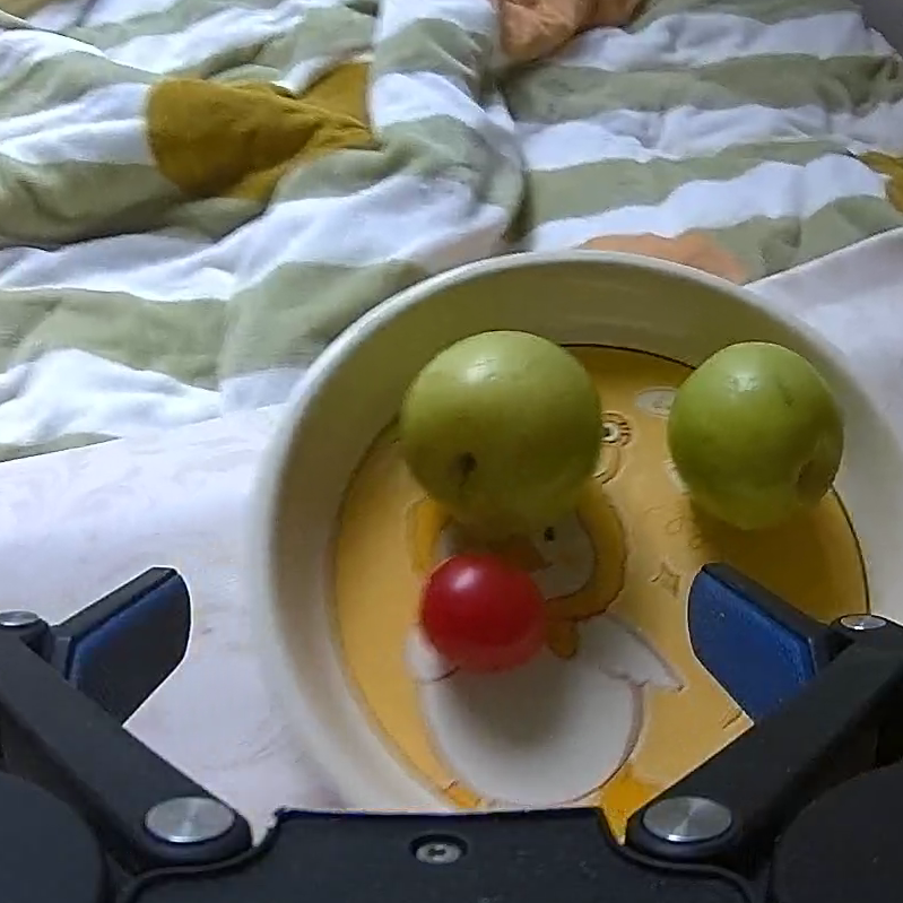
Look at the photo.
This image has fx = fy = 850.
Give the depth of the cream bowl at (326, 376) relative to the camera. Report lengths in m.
about 0.23 m

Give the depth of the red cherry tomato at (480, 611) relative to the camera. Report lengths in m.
about 0.20 m

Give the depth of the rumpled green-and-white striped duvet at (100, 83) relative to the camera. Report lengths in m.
about 0.58 m

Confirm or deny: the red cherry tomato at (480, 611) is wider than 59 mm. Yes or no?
no

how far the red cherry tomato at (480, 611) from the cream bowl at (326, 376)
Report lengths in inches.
about 3 in

